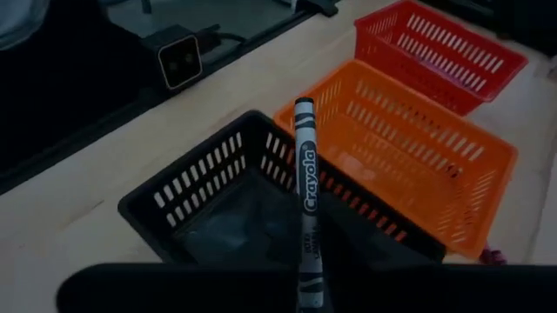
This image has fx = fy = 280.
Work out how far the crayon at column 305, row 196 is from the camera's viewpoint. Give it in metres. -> roughly 0.100m
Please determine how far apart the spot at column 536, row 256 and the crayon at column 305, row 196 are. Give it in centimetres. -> roughly 23.7cm
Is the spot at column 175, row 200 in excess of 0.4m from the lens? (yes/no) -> no
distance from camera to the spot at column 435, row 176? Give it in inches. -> roughly 10.1in
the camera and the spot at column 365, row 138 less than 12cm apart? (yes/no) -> no
